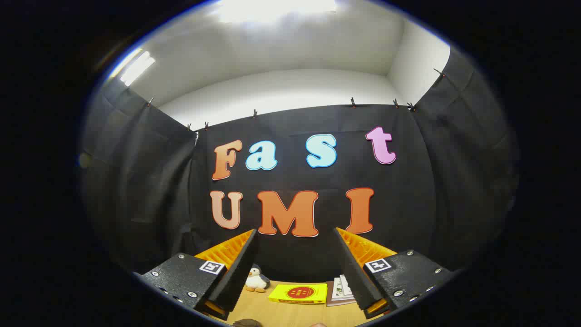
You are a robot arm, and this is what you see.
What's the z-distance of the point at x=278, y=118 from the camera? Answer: 107.3cm
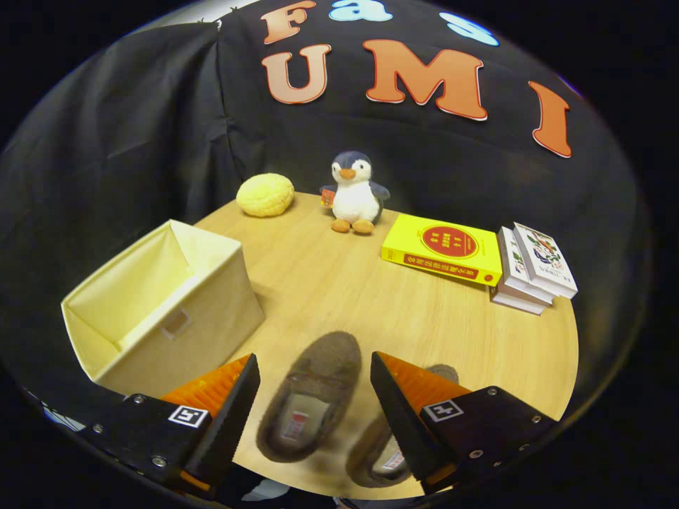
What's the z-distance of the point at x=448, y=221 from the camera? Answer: 69.9cm
